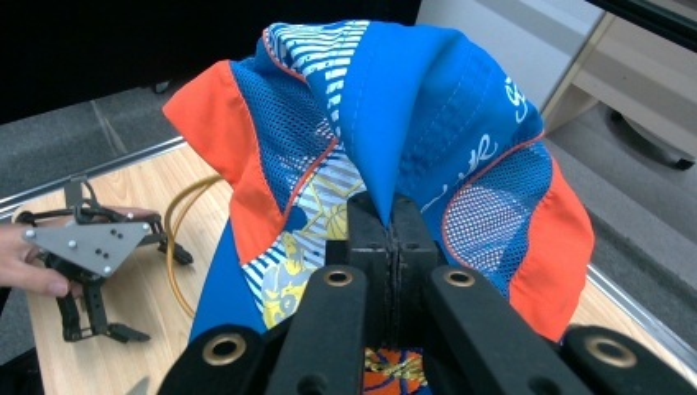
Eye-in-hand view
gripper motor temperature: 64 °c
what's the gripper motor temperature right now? 64 °c
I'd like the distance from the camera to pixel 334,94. ~0.104m.
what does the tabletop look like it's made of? light wood or wood laminate
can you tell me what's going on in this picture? a black gripper is holding up a piece of blue and orange fabric with mesh panels over a table, while a hand at the left holds a gray and black gripper-like device.
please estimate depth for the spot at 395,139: ~0.100m.
